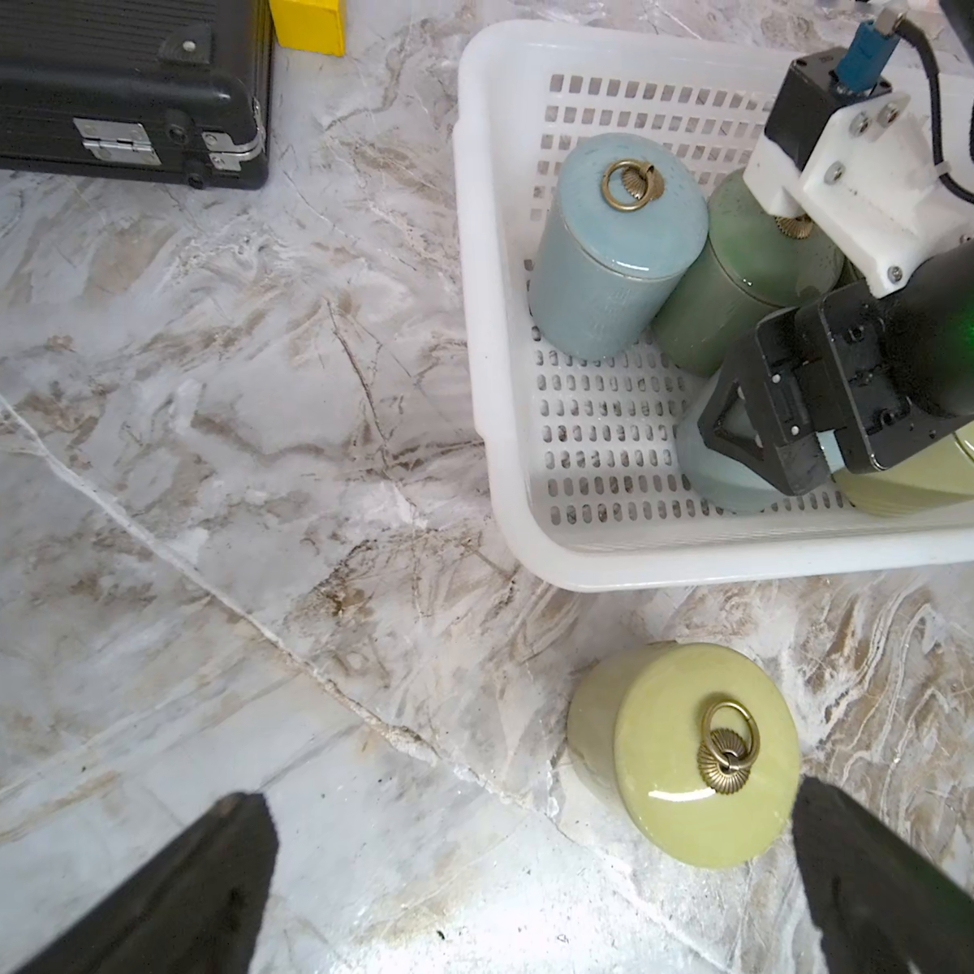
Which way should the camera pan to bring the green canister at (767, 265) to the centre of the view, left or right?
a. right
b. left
a

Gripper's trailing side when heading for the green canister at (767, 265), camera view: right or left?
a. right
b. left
b

